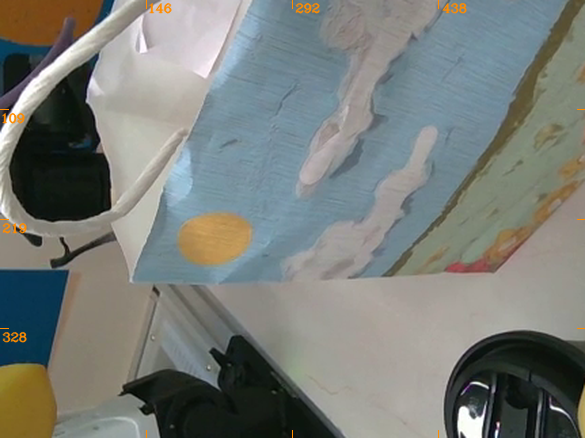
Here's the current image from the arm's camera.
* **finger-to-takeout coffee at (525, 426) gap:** 7.0 inches
